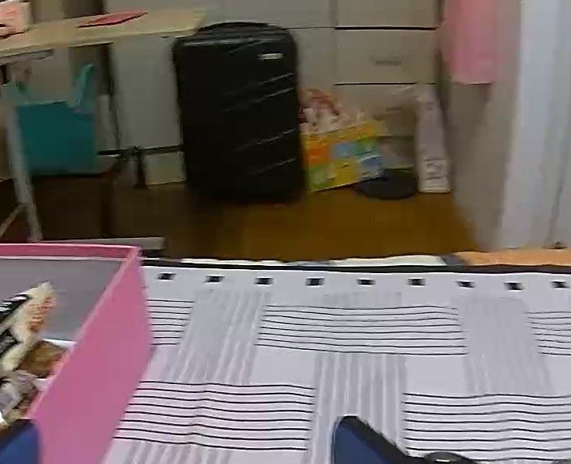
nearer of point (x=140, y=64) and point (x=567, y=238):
point (x=567, y=238)
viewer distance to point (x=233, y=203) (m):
1.81
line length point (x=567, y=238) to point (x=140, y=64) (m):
1.30
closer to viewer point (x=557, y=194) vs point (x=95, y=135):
point (x=557, y=194)
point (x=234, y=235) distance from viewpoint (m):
1.63
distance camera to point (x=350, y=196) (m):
1.86
